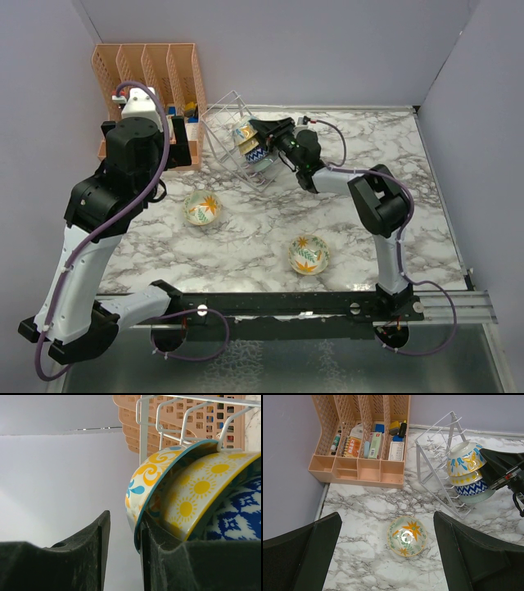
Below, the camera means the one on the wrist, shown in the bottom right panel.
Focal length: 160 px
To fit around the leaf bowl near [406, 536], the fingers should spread 4.7 inches.
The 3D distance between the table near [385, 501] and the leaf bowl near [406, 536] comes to 5.7 inches.
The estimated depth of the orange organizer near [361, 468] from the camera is 23.2 inches.
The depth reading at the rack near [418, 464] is 20.0 inches.
